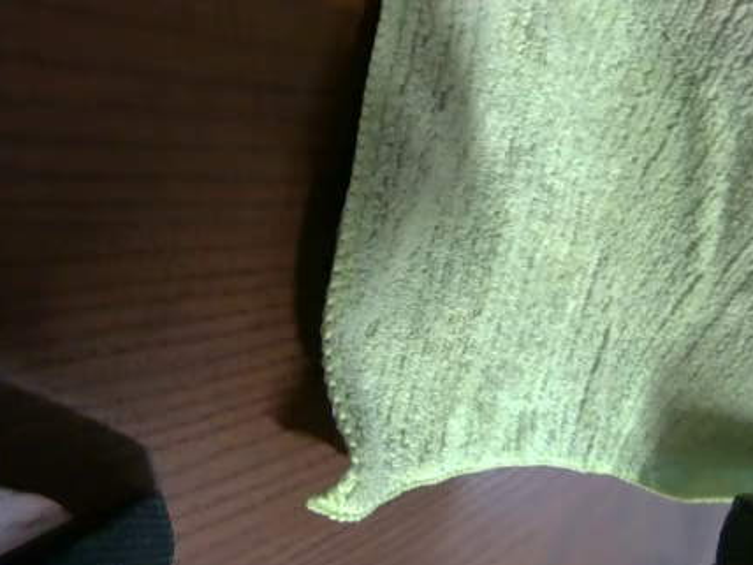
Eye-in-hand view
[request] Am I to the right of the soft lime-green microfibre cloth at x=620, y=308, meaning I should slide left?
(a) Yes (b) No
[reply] b
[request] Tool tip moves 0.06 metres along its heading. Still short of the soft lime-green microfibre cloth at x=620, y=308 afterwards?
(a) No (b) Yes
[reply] b
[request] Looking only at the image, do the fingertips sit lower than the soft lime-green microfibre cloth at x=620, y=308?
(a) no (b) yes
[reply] b
